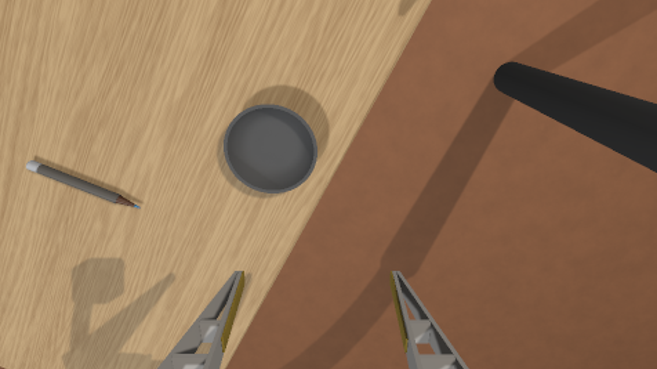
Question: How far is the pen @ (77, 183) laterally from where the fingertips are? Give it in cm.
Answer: 21.9 cm to the left.

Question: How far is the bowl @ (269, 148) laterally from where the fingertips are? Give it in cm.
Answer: 4.5 cm to the left.

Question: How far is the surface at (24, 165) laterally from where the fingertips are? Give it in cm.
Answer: 27.2 cm to the left.

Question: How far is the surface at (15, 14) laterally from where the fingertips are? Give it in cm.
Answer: 24.5 cm to the left.

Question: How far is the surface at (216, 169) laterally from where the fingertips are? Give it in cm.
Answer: 9.5 cm to the left.

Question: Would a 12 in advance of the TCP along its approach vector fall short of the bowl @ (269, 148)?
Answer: No.

